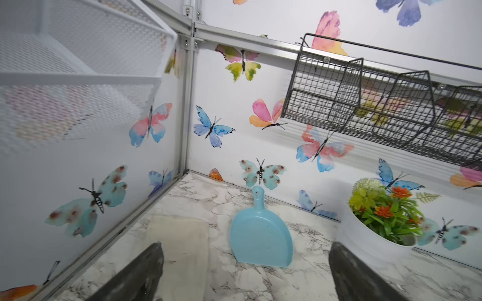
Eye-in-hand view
<question>how far left or right do the fingers have to go to be in line with the dustpan at <260, 242>
No need to be exact.</question>
<answer>0.04 metres right</answer>
